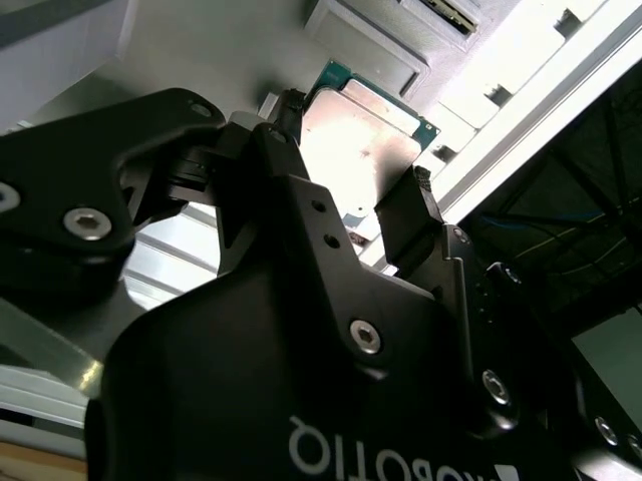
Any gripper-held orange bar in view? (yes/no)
no
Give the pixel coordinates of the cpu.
(370,135)
